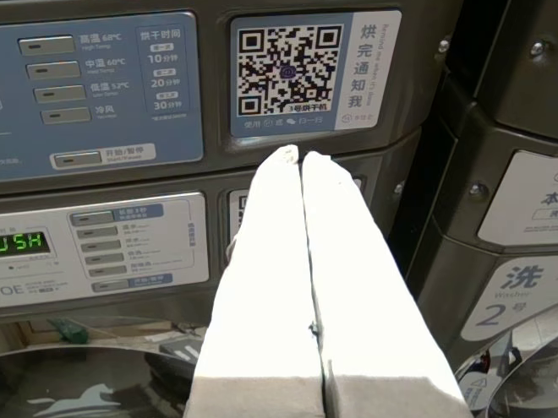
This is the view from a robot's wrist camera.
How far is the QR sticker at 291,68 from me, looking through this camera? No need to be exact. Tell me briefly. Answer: Approximately 34 centimeters.
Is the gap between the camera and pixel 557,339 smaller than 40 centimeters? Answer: no
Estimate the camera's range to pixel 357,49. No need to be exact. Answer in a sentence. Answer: The camera is 34 centimeters from pixel 357,49.
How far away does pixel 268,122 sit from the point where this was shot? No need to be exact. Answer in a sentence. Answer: The camera is 36 centimeters from pixel 268,122.
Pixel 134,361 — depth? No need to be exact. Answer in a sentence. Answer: The depth is 59 centimeters.
